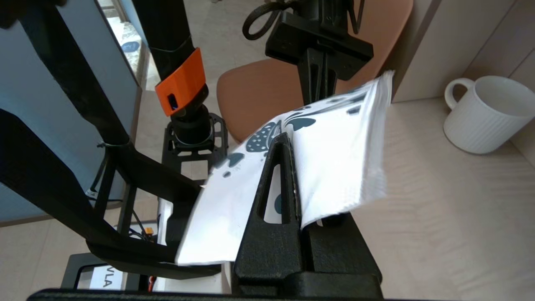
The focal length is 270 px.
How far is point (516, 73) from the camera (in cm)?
43.1
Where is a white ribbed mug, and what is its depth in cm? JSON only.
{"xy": [493, 111], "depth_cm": 38.6}
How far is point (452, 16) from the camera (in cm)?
38.4
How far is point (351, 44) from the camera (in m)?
0.29
